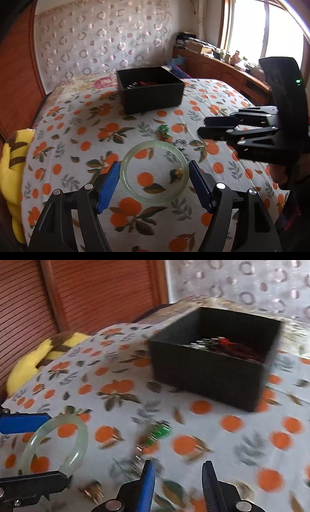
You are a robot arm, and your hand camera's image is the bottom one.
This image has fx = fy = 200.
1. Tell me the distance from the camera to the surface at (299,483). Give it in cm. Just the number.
11.5
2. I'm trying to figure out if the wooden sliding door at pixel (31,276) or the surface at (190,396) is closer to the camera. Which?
surface at (190,396)
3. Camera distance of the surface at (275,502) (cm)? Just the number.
11.0
